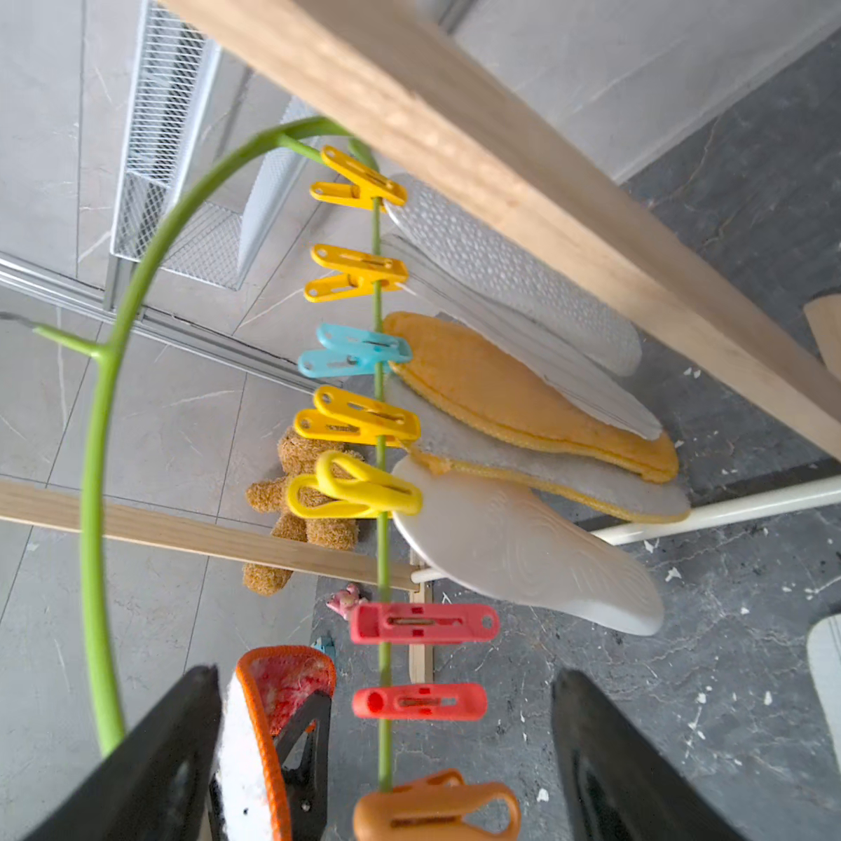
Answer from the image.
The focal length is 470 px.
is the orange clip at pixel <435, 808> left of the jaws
No

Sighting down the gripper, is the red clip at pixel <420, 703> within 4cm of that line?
No

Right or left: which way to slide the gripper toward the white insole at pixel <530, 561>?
Right.

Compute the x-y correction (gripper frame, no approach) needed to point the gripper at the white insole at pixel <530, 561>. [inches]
Move the gripper 2.7in to the right and 2.9in down.

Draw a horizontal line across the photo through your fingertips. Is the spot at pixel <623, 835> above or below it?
The spot at pixel <623, 835> appears below the fingertips in the photo.

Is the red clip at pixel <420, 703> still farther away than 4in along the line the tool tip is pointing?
No

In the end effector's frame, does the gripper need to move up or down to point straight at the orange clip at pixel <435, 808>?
For pointing at the orange clip at pixel <435, 808>, the required vertical shift in the gripper's own frame is down.

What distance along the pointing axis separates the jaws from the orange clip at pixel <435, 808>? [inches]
About 1.0in, forward only.

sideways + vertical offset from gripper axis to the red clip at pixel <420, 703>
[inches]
Aligning the claw with the red clip at pixel <420, 703> in the end effector's frame takes 0.4in to the right and 3.0in down.

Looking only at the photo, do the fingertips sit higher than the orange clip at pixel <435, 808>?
Yes.

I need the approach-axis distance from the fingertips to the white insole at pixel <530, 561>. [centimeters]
Still 11.8cm.

